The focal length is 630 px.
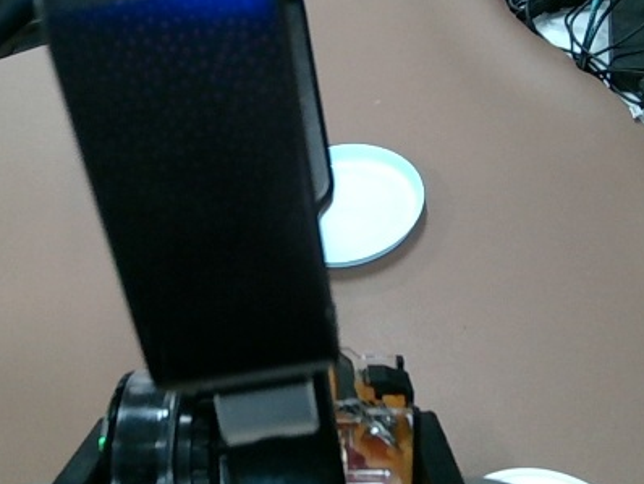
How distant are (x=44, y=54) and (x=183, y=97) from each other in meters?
1.179

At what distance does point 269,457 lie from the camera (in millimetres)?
127

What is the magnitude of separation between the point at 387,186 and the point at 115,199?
645 mm

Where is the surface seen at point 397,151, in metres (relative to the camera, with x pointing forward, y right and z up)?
(0.776, 0.093, 0.113)

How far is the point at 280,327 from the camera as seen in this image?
0.103 metres

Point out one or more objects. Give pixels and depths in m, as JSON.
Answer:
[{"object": "switch", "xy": [363, 458], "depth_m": 0.135}]

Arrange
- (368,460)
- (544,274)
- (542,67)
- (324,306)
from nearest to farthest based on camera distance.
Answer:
(324,306) < (368,460) < (544,274) < (542,67)

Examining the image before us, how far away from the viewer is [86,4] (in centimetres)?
8.3

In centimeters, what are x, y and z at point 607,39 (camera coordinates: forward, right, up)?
(84.8, 39.1, 27.8)

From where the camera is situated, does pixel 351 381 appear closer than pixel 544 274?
Yes

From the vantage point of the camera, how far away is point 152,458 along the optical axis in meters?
0.132

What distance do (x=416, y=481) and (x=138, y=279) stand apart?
78mm

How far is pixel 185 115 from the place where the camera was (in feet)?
0.293

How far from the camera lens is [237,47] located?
0.282 feet

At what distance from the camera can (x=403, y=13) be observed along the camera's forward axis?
3.247 ft

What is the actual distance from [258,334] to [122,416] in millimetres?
52

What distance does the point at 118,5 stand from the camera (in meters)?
0.084

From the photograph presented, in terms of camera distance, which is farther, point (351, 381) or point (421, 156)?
point (421, 156)
